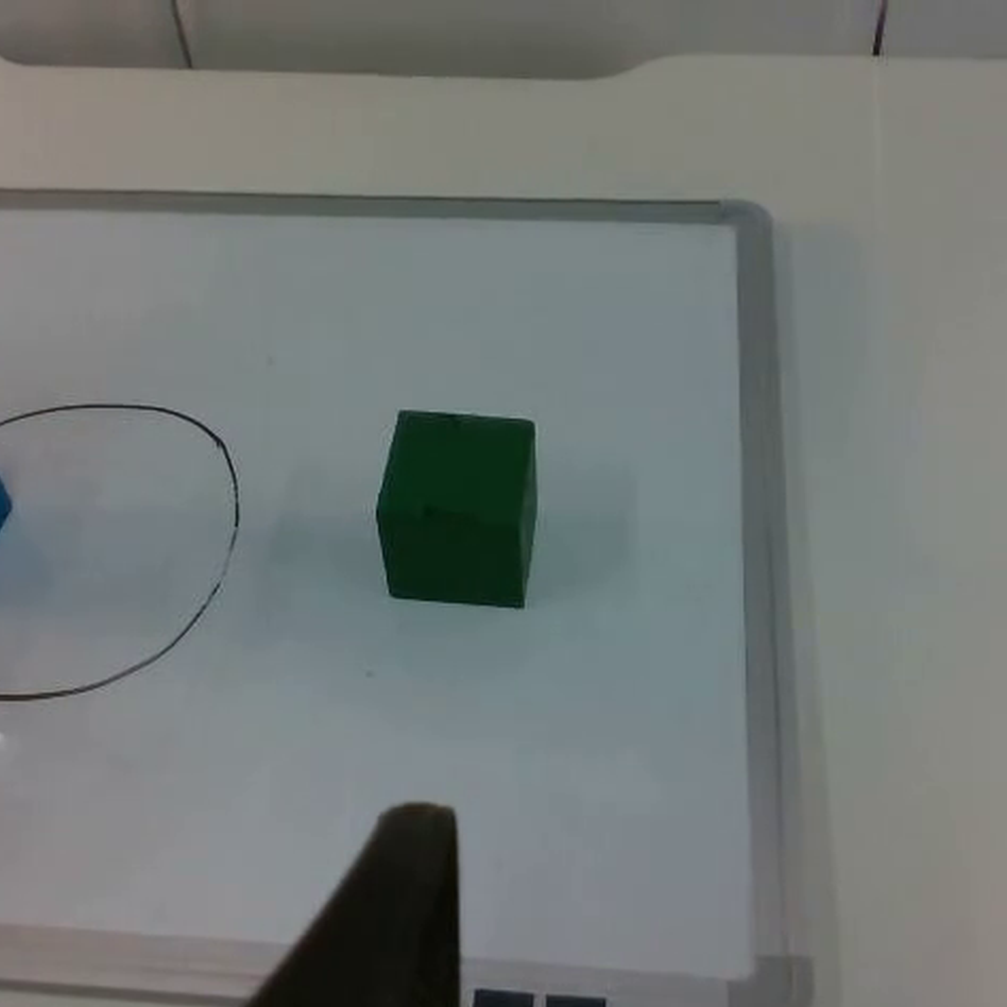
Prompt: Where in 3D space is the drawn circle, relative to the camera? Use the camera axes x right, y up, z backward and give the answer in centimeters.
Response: (-15.2, -0.4, -49.5)

